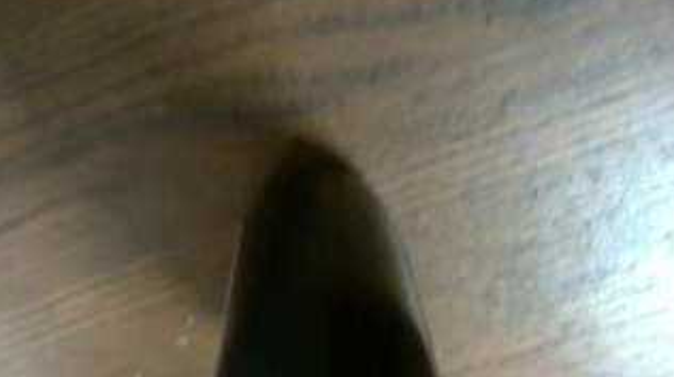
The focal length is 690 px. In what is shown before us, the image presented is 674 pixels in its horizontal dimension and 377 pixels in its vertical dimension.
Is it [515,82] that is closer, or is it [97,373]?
[515,82]

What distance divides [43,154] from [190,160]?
3.2 cm

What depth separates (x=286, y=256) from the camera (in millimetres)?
108

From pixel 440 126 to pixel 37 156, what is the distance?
0.09 meters

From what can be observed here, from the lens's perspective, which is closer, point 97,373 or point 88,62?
point 88,62

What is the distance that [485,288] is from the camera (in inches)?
6.28

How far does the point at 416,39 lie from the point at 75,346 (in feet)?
0.35

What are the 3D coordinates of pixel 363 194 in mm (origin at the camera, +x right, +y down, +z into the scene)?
(5, 1, 141)

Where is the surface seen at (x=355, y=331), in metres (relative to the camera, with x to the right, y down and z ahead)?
(0.002, 0.019, 0.090)

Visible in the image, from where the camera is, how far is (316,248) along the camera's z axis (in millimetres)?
108

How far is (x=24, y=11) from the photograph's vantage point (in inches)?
5.14

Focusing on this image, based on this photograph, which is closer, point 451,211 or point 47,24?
point 47,24

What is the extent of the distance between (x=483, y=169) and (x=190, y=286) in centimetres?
6.9

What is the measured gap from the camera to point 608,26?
0.456 feet

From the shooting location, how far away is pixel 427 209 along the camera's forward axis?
5.97 inches

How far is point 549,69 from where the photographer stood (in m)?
0.14

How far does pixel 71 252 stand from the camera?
0.495 feet

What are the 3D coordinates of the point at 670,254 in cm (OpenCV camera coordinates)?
(7.2, 1.5, 15.9)

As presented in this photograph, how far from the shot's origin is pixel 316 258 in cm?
10.4

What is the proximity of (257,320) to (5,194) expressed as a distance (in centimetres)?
8.1

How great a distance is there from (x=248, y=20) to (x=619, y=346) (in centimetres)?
11.3
